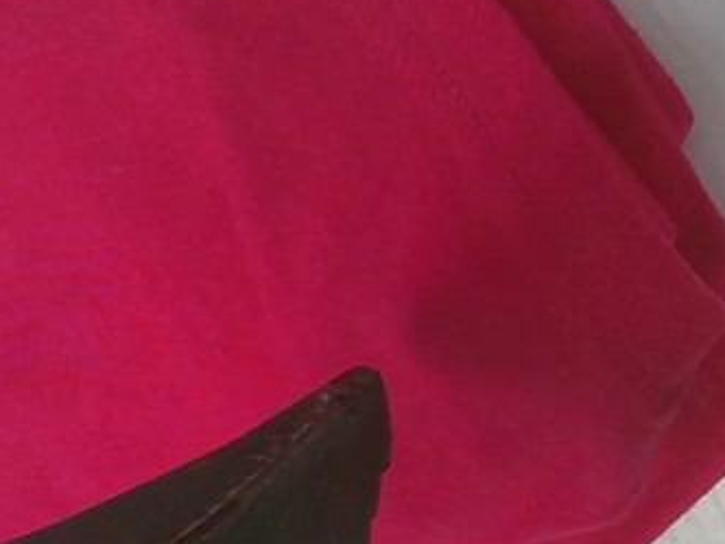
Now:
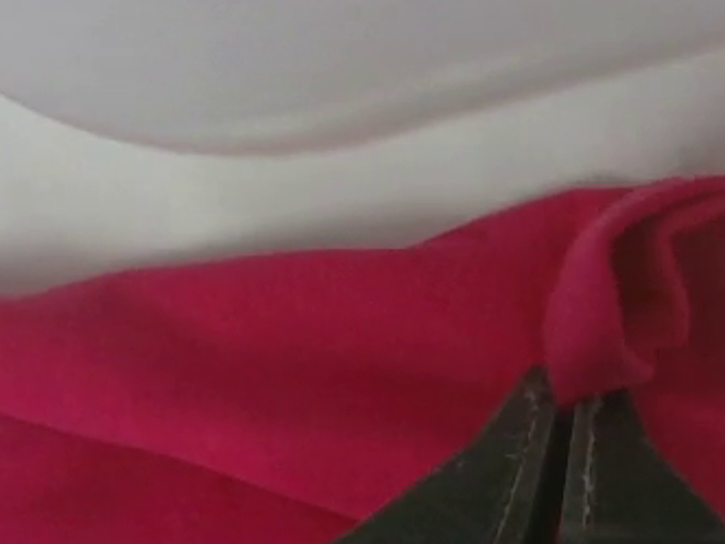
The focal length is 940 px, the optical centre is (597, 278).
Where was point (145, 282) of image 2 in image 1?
out of view
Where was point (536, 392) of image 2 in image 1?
on the gripper
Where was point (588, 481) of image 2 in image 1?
on the gripper
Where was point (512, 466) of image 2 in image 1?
on the gripper
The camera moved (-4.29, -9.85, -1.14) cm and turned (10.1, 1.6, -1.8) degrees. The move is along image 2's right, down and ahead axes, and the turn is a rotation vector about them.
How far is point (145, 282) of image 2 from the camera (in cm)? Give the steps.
Same point in image 1: out of view, so can't triangulate
Depth ≈ 18.0 cm
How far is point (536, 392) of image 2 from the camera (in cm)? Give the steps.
Same point in image 1: it moves with the camera, so can't triangulate
Depth ≈ 12.9 cm
